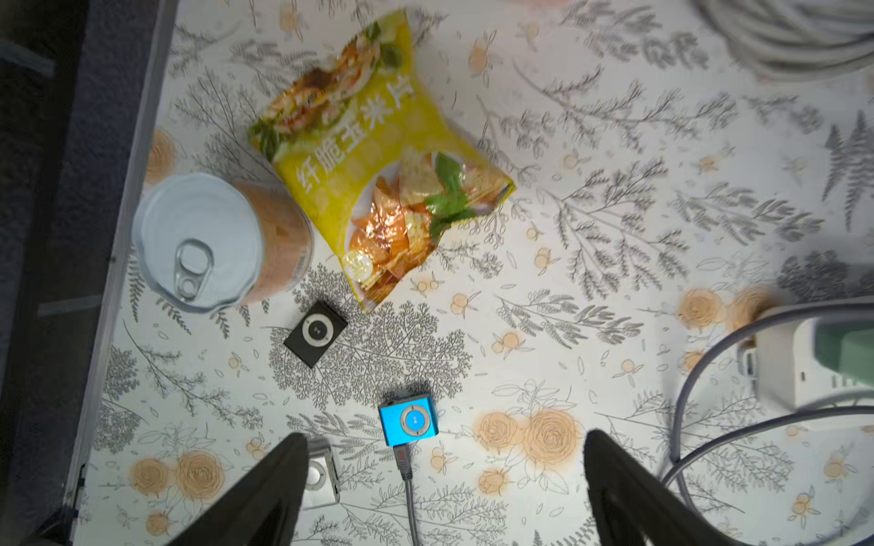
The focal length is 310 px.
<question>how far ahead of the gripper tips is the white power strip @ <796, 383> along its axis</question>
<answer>around 8.5 cm</answer>
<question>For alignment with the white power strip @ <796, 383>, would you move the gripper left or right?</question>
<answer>right</answer>
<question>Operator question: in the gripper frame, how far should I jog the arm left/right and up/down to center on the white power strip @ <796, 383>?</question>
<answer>right 23.2 cm; down 6.4 cm</answer>
